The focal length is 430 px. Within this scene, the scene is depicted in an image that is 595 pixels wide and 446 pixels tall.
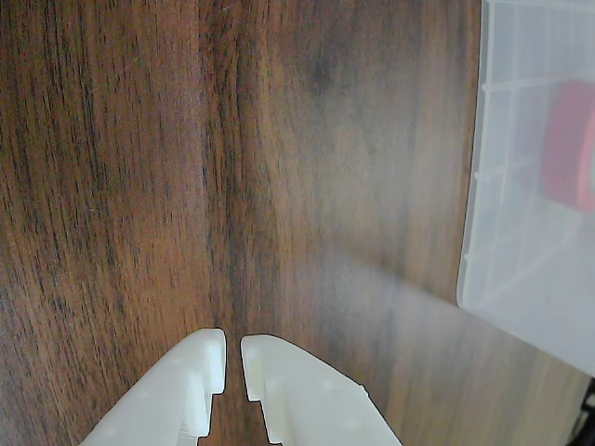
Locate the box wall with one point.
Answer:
(502,231)

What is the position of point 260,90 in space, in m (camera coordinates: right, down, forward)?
(-0.011, -0.045, 0.154)

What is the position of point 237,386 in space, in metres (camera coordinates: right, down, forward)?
(-0.023, 0.080, 0.179)

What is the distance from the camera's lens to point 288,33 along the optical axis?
0.153 m

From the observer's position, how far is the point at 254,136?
158mm

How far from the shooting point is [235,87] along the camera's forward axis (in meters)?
0.149

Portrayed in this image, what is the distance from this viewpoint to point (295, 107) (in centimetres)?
16.3

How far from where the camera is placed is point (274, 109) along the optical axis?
15.9cm

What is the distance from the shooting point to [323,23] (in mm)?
159

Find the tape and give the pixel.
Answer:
[568, 143]

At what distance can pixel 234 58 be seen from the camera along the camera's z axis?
146mm

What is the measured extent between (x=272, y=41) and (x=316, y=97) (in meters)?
0.029

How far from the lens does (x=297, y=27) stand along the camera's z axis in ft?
0.506
